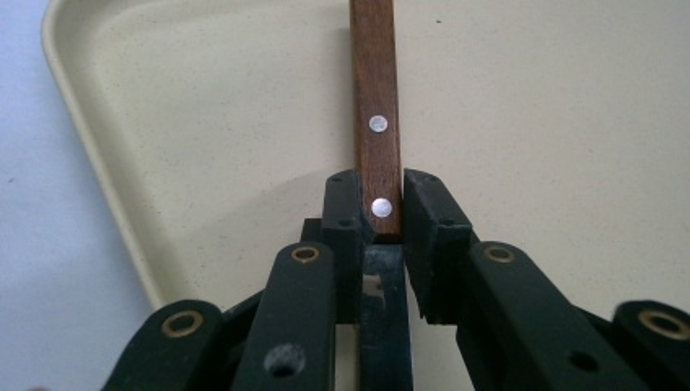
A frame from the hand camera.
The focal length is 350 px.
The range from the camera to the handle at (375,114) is 10 cm.
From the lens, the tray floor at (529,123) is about 15 cm away.
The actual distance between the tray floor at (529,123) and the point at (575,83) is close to 4 cm.
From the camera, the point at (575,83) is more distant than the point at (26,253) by 7 cm.
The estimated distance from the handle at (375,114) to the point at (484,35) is 10 cm.
